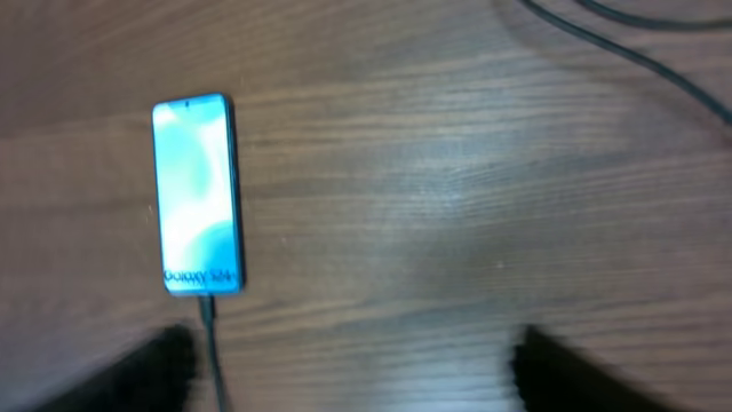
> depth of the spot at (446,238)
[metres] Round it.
about 0.26 m
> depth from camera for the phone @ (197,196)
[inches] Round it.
about 12 in
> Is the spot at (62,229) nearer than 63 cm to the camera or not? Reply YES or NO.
YES
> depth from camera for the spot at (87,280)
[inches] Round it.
about 13 in
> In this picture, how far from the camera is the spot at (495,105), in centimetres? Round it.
about 25 cm
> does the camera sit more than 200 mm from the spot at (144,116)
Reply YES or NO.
YES
